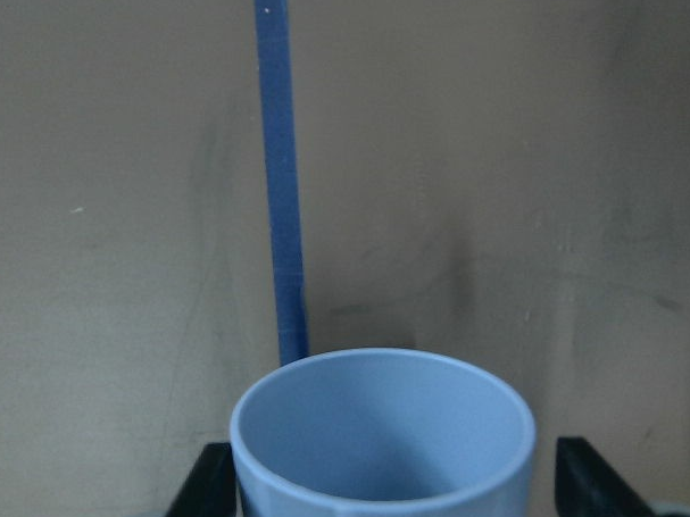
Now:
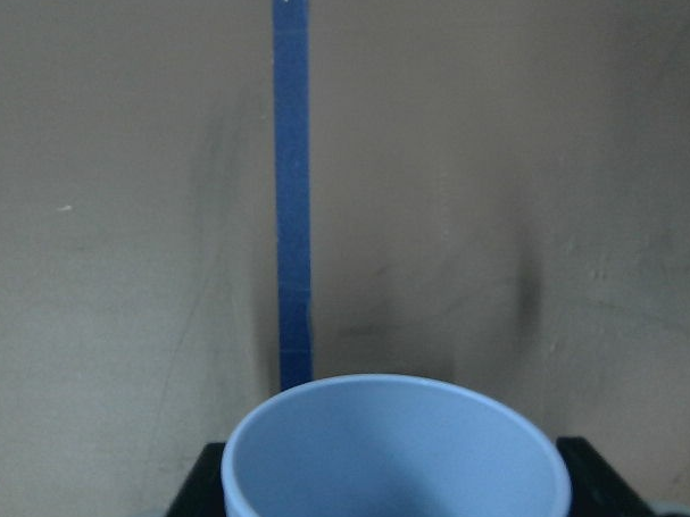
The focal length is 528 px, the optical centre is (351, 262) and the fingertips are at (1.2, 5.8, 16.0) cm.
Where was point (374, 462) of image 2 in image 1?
[366, 426]
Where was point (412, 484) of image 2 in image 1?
[404, 446]
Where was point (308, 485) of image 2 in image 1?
[308, 450]
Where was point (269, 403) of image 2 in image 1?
[271, 377]
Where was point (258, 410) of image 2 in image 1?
[261, 382]
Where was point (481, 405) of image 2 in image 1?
[461, 370]
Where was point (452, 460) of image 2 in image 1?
[437, 421]
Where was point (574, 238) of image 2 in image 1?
[542, 216]
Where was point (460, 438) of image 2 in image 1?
[443, 400]
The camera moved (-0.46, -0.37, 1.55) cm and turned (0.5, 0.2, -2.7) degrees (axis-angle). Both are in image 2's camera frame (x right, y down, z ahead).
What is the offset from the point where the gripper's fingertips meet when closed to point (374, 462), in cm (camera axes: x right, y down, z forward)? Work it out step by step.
In image 1: (366, 426)
Lens distortion: small
Corrected for the turn = (366, 426) rotated by (-0.5, -0.2, 2.7) degrees = (356, 432)
Disparity in y = 432 - 462 = -30 px
Pixels from centre = 432 - 262 = 170 px
Depth = (focal length * move down - pixels from centre * move ahead) / disparity = (528 * (-0.37) - 170 * 1.55) / (-30) = (-195.36 - 263.5) / (-30) = -458.86 / (-30) = 15.3 cm
Right of the camera = (x - centre x) * depth / focal length = (374 - 351) * 15.3 / 528 = 0.7 cm
Down from the camera = (y - centre y) * depth / focal length = (462 - 262) * 15.3 / 528 = 5.8 cm
Offset = (right, down, depth) - fingertips = (0.7, 5.8, 15.3) - (1.2, 5.8, 16.0) = (-0.5, 0.0, -0.7) cm
Would closing now pinch that exact spot? yes
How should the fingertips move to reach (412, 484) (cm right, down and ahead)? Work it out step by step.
In image 1: (404, 446)
Lens distortion: small
Corrected for the turn = (404, 446) rotated by (-0.5, -0.2, 2.7) degrees = (393, 453)
Disparity in y = 453 - 484 = -31 px
Pixels from centre = 453 - 262 = 191 px
Depth = (focal length * move down - pixels from centre * move ahead) / disparity = (528 * (-0.37) - 191 * 1.55) / (-31) = (-195.36 - 296.05) / (-31) = -491.41 / (-31) = 15.9 cm
Right of the camera = (x - centre x) * depth / focal length = (412 - 351) * 15.9 / 528 = 1.8 cm
Down from the camera = (y - centre y) * depth / focal length = (484 - 262) * 15.9 / 528 = 6.7 cm
Offset = (right, down, depth) - fingertips = (1.8, 6.7, 15.9) - (1.2, 5.8, 16.0) = (0.6, 0.9, -0.1) cm
Would closing now pinch that exact spot? yes
